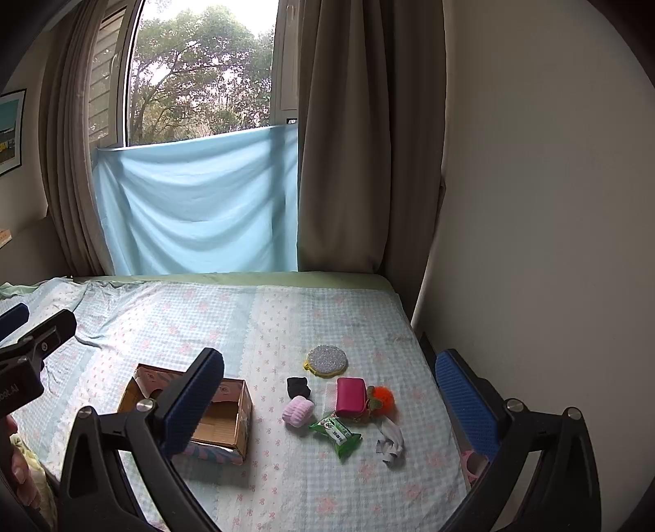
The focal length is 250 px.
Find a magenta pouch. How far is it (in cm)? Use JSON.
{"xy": [350, 397], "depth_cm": 54.4}
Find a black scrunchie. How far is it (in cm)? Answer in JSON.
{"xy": [298, 388], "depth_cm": 57.5}
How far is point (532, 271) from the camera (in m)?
0.45
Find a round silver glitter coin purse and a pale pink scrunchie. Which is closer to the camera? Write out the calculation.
Round silver glitter coin purse: pixel (326, 359), depth ≈ 67.8 cm
Pale pink scrunchie: pixel (298, 411), depth ≈ 50.9 cm
Comparison: 50.9 < 67.8
Answer: pale pink scrunchie
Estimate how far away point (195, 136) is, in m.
0.94
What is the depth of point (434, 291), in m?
0.96
